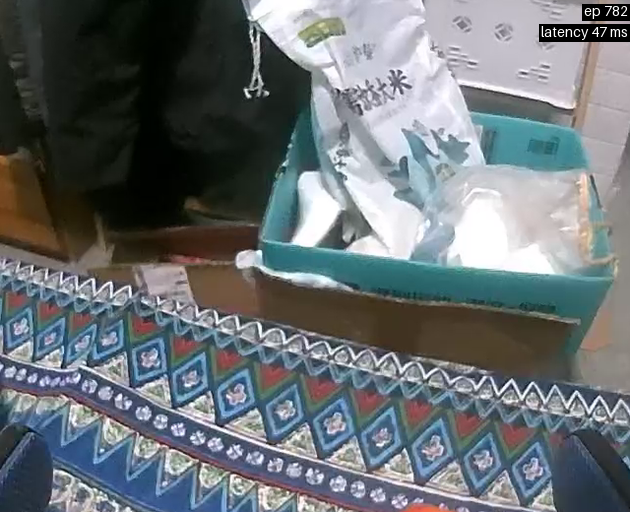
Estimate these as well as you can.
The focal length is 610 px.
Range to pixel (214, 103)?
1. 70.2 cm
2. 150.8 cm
1
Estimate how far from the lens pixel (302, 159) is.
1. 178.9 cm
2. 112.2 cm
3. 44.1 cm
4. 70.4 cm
4
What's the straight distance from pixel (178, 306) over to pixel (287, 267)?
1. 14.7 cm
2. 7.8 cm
1
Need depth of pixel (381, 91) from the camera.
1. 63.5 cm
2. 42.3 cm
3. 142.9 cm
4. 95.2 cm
1
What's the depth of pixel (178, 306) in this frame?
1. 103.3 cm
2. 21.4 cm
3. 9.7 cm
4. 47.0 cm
4
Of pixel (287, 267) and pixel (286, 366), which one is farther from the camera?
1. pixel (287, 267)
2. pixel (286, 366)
1
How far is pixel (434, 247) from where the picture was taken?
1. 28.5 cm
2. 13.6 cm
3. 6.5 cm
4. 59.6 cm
4
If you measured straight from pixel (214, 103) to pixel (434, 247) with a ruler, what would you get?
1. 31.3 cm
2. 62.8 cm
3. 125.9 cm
1
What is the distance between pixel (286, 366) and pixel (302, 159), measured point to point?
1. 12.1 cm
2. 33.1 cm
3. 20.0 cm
2
